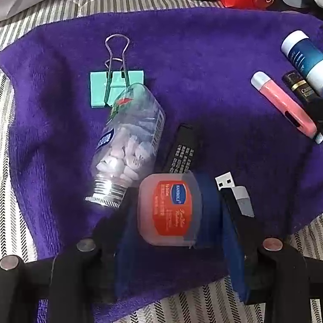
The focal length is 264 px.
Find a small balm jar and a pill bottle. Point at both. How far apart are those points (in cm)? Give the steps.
Small balm jar: pixel (169, 208), depth ≈ 10.6 cm
Pill bottle: pixel (129, 139), depth ≈ 15.1 cm
Offset across the image ≈ 3.6 cm
Depth offset = 15.1 - 10.6 = 4.5 cm
Distance = √(offset across the image² + depth offset²) = √(3.6² + 4.5²) = 5.8 cm
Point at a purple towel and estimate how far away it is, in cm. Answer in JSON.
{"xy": [204, 54], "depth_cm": 25.4}
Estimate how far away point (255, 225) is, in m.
0.09
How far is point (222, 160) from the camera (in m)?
0.19
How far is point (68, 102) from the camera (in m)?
0.18
